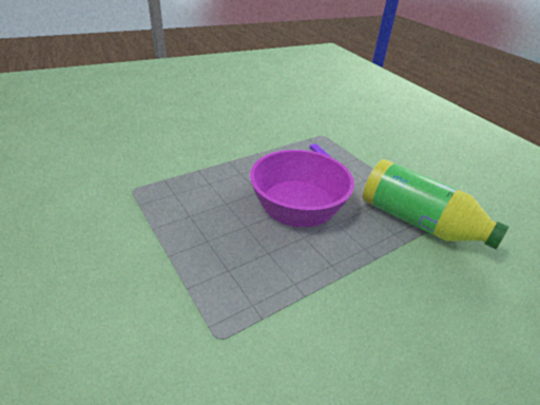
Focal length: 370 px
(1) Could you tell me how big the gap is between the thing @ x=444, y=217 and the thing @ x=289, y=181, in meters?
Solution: Approximately 0.015 m.
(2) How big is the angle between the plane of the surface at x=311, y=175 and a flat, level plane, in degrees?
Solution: Approximately 65 degrees.
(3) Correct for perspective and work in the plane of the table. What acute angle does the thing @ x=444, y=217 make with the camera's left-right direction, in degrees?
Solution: Approximately 40 degrees.
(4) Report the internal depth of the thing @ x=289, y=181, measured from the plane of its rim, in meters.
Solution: Approximately 0.040 m.
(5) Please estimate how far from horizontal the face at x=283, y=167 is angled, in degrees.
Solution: Approximately 68 degrees.
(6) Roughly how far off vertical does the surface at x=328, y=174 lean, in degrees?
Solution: Approximately 22 degrees.
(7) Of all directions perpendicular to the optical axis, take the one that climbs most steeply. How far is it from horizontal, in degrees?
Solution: Approximately 51 degrees.
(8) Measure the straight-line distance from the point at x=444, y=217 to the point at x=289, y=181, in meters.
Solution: Approximately 0.207 m.
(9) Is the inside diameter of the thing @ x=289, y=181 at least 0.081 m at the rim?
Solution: Yes.
